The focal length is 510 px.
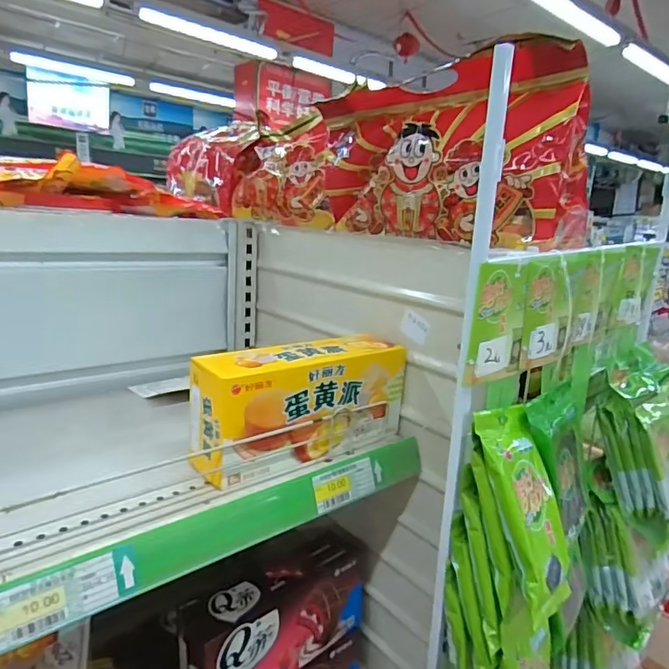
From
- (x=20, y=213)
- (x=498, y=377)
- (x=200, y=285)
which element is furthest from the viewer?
(x=200, y=285)

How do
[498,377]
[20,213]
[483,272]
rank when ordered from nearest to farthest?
[483,272], [498,377], [20,213]

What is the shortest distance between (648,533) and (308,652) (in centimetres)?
43.2

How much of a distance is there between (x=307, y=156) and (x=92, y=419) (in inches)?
17.68

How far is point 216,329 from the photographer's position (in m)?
0.814

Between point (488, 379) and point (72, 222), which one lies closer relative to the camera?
point (488, 379)

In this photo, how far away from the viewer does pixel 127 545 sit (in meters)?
0.378

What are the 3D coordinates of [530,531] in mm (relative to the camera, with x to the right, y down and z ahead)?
(156, 157, 406)

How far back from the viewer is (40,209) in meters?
0.627

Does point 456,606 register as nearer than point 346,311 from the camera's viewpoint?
Yes

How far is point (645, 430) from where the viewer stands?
58.3 cm

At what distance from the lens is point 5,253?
626 mm

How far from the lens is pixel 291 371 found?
0.475m

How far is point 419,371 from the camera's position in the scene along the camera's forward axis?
57.4 centimetres

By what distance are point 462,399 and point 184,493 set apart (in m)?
0.256

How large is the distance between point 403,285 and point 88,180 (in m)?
0.448

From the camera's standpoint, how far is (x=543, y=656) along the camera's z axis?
0.459m

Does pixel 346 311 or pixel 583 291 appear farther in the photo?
pixel 346 311

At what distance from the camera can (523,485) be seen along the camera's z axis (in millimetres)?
424

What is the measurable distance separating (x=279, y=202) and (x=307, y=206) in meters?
0.049

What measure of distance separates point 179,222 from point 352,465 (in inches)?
17.51

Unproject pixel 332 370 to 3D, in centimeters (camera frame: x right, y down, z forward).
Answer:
(-0.2, 3.5, 50.8)

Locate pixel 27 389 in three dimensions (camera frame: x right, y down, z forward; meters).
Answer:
(-0.418, 0.075, 0.694)
